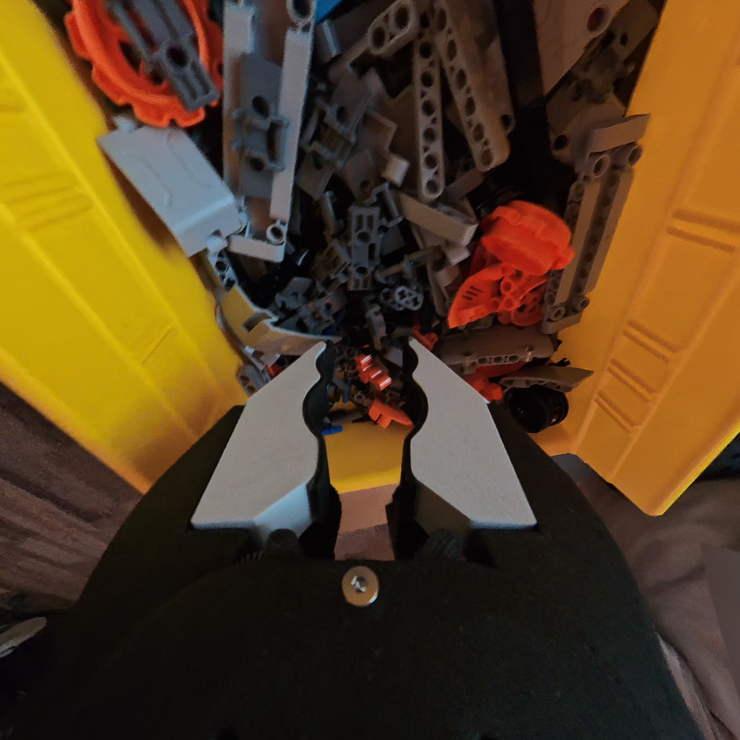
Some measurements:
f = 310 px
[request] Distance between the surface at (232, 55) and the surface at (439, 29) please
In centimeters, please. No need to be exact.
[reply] 6
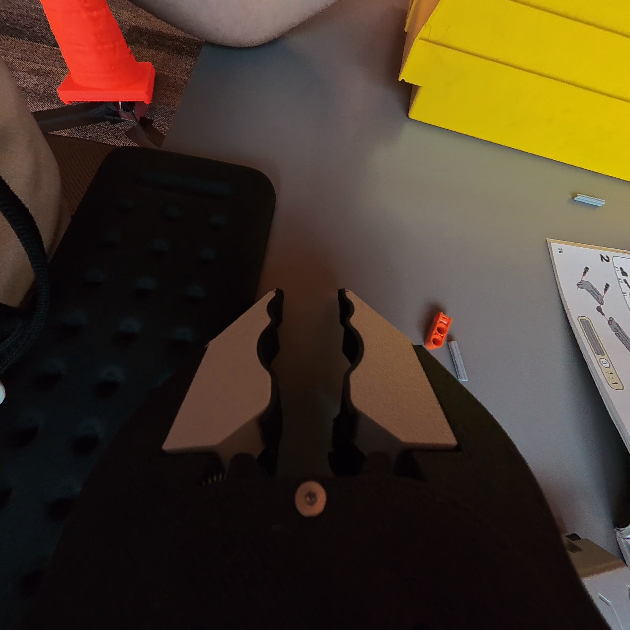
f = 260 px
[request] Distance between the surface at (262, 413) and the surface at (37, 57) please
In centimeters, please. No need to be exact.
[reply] 181
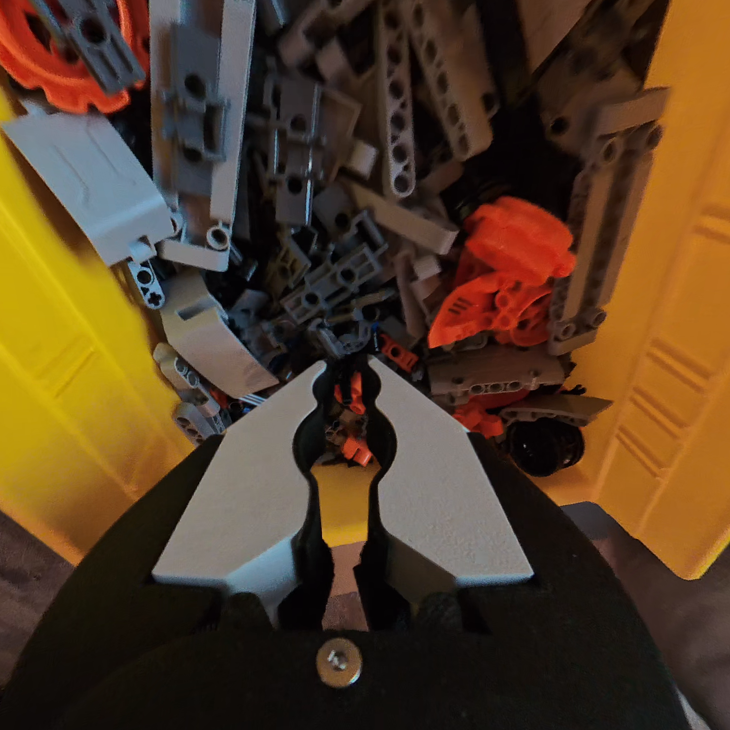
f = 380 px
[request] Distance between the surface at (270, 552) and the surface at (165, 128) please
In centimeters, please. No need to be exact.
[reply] 11
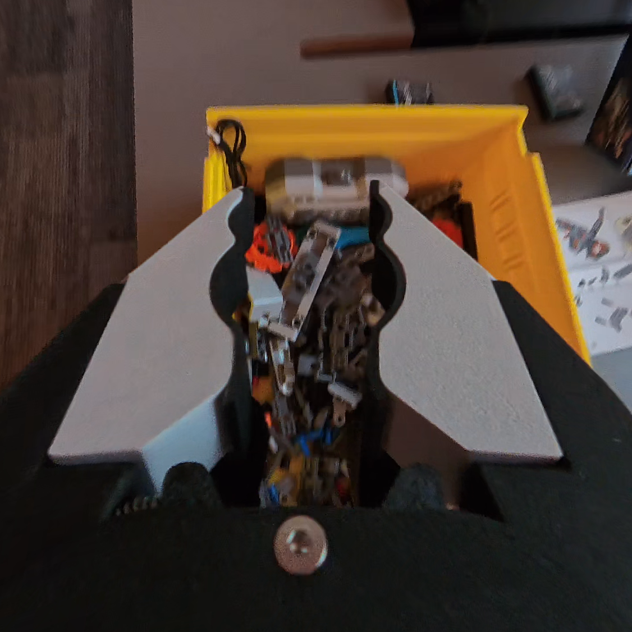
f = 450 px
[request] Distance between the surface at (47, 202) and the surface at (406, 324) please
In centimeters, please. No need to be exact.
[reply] 121
